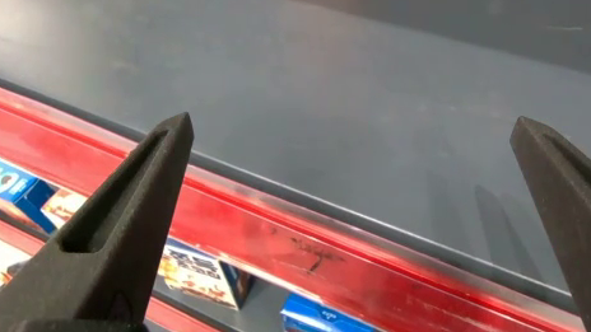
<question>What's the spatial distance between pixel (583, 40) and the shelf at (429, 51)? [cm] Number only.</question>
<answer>9.9</answer>
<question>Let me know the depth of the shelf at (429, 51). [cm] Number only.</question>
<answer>23.6</answer>
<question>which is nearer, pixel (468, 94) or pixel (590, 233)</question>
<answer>pixel (590, 233)</answer>
